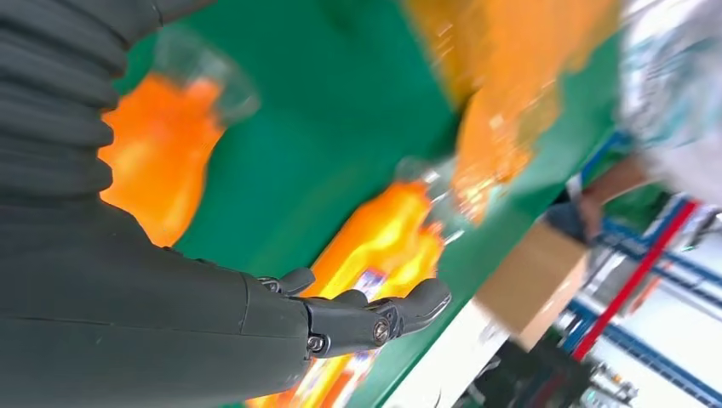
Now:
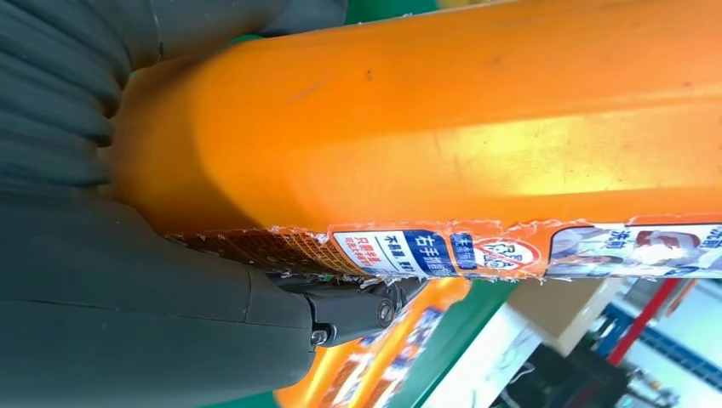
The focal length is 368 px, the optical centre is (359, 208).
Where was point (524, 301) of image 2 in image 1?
[490, 296]
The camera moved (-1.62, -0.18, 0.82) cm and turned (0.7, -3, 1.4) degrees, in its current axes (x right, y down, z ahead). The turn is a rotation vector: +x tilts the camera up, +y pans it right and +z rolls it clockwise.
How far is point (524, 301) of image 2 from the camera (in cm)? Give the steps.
Same point in image 1: (490, 296)
Lens distortion: small
Corrected for the turn = (490, 296) rotated by (-0.7, 3, -1.4) degrees = (515, 299)
Parallax in x = 515 - 524 = -9 px, too small to triangulate
Depth by eye ≈ 76.9 cm
